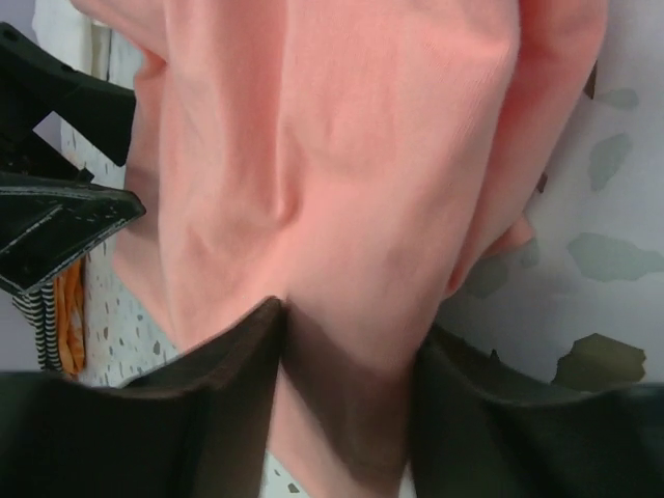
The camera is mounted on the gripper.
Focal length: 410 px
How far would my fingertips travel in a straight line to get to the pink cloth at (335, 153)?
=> around 5.8 centimetres
